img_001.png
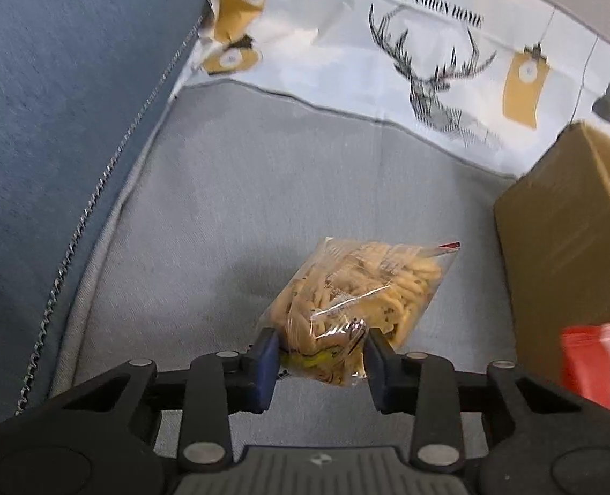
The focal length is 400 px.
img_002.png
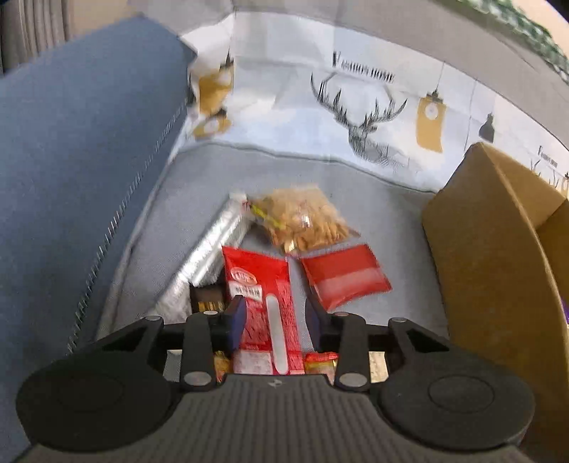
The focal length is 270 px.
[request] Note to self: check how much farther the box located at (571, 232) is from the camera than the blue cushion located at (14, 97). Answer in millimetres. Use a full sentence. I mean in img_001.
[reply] Along the viewing axis, the box located at (571, 232) lies beyond the blue cushion located at (14, 97) by 129 mm.
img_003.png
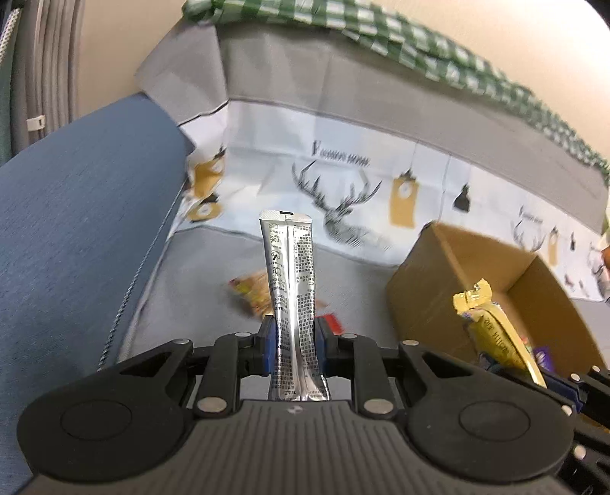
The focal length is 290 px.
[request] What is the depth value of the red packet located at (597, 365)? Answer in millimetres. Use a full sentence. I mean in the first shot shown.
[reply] The camera sees the red packet located at (597, 365) at a depth of 131 mm.
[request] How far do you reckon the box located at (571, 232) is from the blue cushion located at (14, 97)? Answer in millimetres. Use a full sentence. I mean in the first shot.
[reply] The segment joining the box located at (571, 232) and the blue cushion located at (14, 97) has a length of 356 mm.
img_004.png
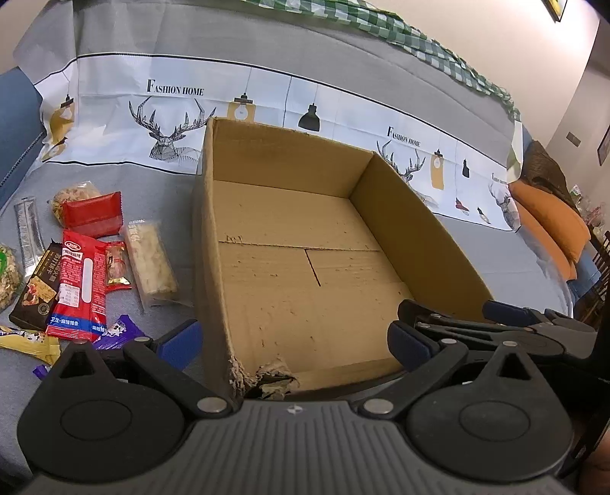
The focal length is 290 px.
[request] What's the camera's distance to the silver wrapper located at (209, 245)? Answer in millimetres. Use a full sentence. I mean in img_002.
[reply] The camera sees the silver wrapper located at (209, 245) at a depth of 231 mm.
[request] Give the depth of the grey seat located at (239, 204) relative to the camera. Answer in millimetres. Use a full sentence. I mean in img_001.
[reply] The grey seat located at (239, 204) is at a depth of 292 mm.
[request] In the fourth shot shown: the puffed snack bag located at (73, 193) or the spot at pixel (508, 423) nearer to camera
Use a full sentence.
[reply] Of the puffed snack bag located at (73, 193) and the spot at pixel (508, 423), the shallower in depth is the spot at pixel (508, 423).
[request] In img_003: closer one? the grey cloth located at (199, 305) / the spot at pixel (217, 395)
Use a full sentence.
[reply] For the grey cloth located at (199, 305) versus the spot at pixel (217, 395), closer to the camera is the spot at pixel (217, 395).
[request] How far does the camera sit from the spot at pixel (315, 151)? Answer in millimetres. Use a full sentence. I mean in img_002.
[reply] The estimated depth of the spot at pixel (315, 151) from the camera is 343 mm.
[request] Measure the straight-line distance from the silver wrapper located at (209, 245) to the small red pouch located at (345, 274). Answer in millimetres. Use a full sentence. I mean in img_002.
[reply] In the real scene, the silver wrapper located at (209, 245) and the small red pouch located at (345, 274) are separated by 124 mm, point to point.
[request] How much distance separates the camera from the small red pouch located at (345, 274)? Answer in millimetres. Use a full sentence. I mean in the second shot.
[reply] The small red pouch located at (345, 274) sits 233 mm from the camera.
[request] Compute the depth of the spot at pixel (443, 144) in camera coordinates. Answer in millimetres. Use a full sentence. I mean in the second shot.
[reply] The spot at pixel (443, 144) has a depth from the camera of 431 mm.
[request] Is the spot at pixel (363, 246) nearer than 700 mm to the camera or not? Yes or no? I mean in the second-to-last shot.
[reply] Yes.
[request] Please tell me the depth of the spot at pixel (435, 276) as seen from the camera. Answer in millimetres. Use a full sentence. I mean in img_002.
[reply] The spot at pixel (435, 276) is at a depth of 262 mm.
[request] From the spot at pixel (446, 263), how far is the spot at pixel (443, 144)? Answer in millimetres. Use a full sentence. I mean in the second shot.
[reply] The real-world distance between the spot at pixel (446, 263) and the spot at pixel (443, 144) is approximately 319 mm.
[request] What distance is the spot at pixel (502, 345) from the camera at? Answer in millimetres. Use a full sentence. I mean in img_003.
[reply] The depth at the spot at pixel (502, 345) is 111 mm.
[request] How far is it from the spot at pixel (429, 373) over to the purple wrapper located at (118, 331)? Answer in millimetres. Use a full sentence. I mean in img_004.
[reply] The real-world distance between the spot at pixel (429, 373) and the purple wrapper located at (118, 331) is approximately 265 mm.
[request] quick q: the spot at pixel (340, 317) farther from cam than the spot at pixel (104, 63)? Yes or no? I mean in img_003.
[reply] No.
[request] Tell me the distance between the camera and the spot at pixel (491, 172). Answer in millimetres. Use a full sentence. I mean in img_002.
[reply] Relative to the camera, the spot at pixel (491, 172) sits at a depth of 187 mm.
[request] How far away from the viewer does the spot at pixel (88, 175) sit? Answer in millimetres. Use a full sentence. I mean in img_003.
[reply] As far as I can tell, the spot at pixel (88, 175) is 199 mm from the camera.
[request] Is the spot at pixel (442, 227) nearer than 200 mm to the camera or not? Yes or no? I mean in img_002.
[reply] No.
